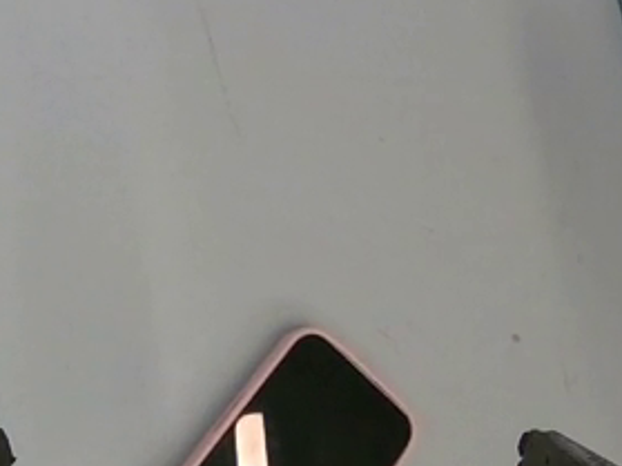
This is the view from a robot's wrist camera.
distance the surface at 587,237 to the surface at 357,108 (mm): 138
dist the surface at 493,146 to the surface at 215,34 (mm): 146
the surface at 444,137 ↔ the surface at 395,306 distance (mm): 88
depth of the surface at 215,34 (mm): 394
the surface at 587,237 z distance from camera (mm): 452
